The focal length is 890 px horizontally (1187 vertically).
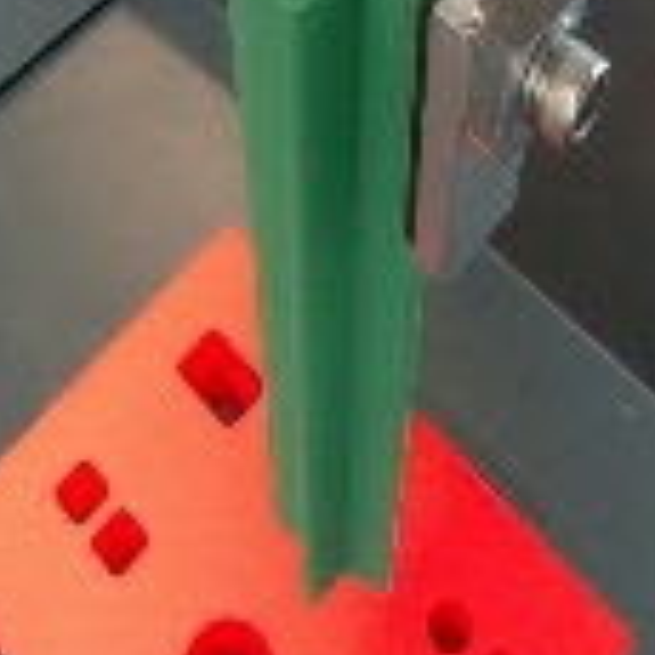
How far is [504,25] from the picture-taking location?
0.104 m

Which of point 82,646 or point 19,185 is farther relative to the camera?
point 19,185

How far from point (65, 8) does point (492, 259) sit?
28.8cm

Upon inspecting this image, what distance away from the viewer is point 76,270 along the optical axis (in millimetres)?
477

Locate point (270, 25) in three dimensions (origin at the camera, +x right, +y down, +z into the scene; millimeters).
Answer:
(-8, -34, 132)

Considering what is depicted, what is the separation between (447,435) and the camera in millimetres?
438

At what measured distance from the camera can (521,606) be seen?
35.1 centimetres

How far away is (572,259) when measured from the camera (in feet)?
1.481

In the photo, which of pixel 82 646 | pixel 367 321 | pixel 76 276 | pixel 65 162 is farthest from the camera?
pixel 65 162

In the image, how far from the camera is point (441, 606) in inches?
13.93

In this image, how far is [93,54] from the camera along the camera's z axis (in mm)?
547

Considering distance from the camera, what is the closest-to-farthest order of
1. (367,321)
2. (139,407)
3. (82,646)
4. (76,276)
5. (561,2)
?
(561,2) < (367,321) < (82,646) < (139,407) < (76,276)

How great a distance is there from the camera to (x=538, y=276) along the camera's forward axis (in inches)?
18.60

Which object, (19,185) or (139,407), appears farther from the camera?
(19,185)

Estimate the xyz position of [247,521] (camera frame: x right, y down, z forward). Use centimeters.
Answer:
(-3.3, 5.9, 36.4)

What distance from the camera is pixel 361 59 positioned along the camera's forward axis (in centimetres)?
13.0

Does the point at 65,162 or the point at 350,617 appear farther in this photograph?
the point at 65,162

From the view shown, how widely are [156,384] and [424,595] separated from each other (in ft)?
0.440

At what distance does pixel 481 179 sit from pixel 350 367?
60 mm

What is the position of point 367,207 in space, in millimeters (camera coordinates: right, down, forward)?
(7, -15, 149)

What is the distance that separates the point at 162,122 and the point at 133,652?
10.22 inches

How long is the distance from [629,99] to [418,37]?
12.03 inches

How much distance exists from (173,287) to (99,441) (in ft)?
0.216
